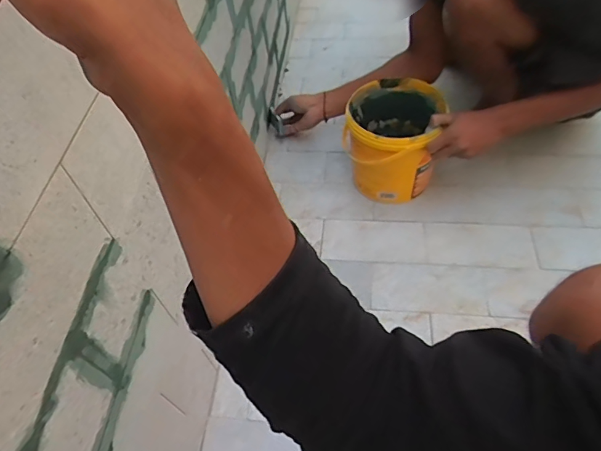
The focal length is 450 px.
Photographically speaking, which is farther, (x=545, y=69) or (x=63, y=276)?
(x=545, y=69)

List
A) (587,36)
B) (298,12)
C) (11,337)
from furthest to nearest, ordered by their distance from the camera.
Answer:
(298,12), (587,36), (11,337)

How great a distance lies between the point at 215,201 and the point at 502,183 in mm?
879

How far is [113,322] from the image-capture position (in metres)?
0.413

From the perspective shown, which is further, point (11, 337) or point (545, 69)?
point (545, 69)

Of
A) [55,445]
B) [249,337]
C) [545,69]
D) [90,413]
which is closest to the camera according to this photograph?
[249,337]

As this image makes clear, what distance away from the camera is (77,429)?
363mm

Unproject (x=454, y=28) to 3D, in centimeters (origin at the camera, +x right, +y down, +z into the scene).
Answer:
(24.9, -31.9, 72.1)

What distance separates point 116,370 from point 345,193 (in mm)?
634

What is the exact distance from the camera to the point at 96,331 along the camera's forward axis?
38.7 centimetres

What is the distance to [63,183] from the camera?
331mm

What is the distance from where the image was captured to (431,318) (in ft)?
2.608

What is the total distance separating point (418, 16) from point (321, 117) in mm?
285

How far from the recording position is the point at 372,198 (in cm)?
94.3

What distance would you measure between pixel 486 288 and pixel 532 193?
26.2cm

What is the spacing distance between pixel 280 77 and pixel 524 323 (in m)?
0.889

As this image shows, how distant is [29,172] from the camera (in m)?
0.296

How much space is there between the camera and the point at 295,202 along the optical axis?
992 mm

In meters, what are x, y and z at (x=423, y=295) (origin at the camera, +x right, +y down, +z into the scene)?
(0.226, 0.128, 0.817)

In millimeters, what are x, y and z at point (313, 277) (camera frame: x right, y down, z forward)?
(7, 29, 246)

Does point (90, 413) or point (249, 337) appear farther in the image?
point (90, 413)

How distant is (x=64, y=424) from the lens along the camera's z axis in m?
0.345

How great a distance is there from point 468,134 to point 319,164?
354 mm
